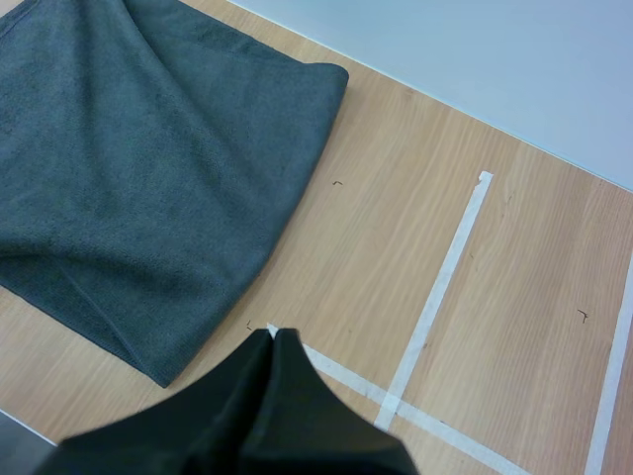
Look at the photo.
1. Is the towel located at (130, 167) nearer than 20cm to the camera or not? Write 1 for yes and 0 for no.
0
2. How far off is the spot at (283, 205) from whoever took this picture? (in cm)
35.5cm
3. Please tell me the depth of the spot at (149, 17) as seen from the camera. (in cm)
42.3cm
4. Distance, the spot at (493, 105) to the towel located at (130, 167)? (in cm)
36.9cm
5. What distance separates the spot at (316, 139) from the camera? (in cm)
37.7cm
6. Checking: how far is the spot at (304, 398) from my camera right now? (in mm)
77mm
